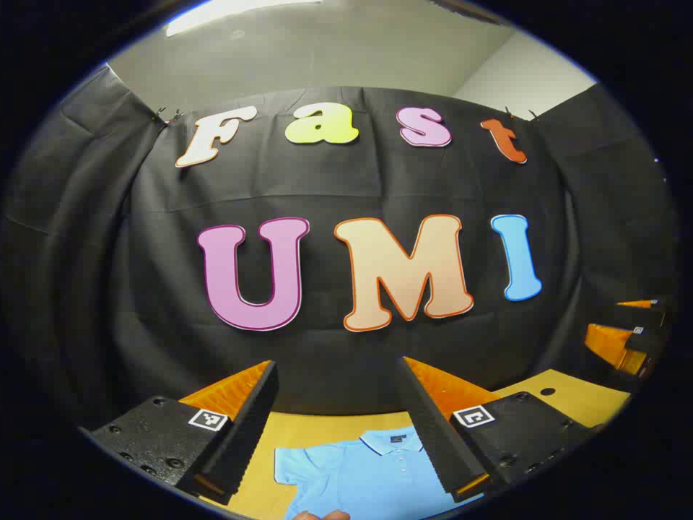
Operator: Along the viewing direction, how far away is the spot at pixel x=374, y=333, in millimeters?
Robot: 512 mm
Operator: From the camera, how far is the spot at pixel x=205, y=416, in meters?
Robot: 0.056 m
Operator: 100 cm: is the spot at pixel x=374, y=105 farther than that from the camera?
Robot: nope
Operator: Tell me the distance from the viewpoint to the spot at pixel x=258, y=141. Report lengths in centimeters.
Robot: 60.9 cm
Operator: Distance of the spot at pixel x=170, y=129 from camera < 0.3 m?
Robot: nope
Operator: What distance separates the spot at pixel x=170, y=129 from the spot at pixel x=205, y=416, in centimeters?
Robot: 114.1 cm
